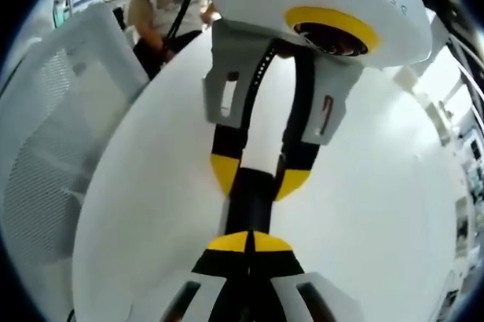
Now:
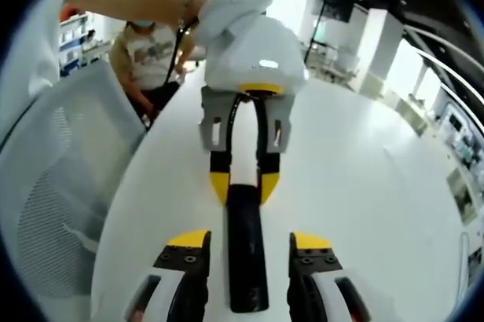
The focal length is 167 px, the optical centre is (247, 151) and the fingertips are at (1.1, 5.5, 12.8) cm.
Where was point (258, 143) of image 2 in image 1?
[290, 121]
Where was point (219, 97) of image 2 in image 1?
[241, 41]
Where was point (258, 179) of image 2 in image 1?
[279, 169]
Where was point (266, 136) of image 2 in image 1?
[307, 115]
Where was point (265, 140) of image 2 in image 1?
[304, 121]
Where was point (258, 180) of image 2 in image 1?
[278, 169]
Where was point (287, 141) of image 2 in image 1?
[333, 131]
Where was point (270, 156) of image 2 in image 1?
[305, 147]
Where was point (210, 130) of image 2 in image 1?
[221, 92]
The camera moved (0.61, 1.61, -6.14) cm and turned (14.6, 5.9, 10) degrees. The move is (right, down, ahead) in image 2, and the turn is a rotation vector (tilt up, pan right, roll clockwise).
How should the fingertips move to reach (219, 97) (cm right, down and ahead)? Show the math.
Same point in image 1: (241, 41)
Lens distortion: too large to triangulate
Depth by eye ~ 15.1 cm
Right of the camera ~ -2.6 cm
Down from the camera ~ -5.1 cm
From the fingertips = (right, down, depth) - fingertips = (-2.6, -5.1, 15.1) - (1.1, 5.5, 12.8) = (-3.7, -10.6, 2.3) cm
Would closing now pinch that exact spot? no
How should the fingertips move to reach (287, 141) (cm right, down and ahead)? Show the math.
Same point in image 1: (333, 131)
Lens distortion: too large to triangulate
Depth by eye ~ 16.9 cm
Right of the camera = (x - centre x) * depth / focal length = (287 - 247) * 16.9 / 167 = 4.0 cm
Down from the camera = (y - centre y) * depth / focal length = (141 - 151) * 16.9 / 167 = -1.0 cm
From the fingertips = (right, down, depth) - fingertips = (4.0, -1.0, 16.9) - (1.1, 5.5, 12.8) = (2.9, -6.5, 4.1) cm
Would closing now pinch that exact spot? no
